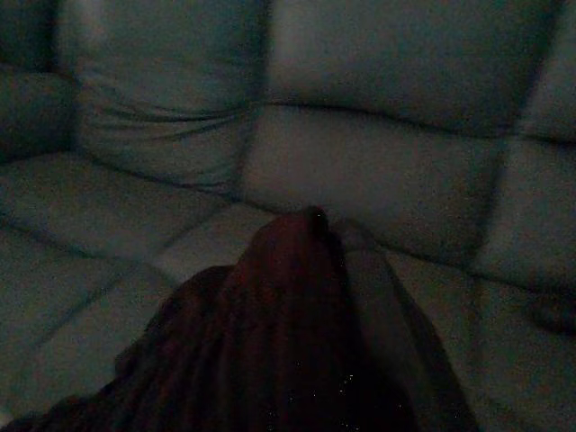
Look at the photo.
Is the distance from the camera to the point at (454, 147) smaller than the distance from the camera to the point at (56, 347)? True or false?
False
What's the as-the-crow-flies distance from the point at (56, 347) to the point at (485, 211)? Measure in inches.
27.4
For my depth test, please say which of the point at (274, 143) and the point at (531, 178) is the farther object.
point at (274, 143)
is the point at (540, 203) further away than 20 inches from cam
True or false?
True
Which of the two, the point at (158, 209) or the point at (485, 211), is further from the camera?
point at (158, 209)
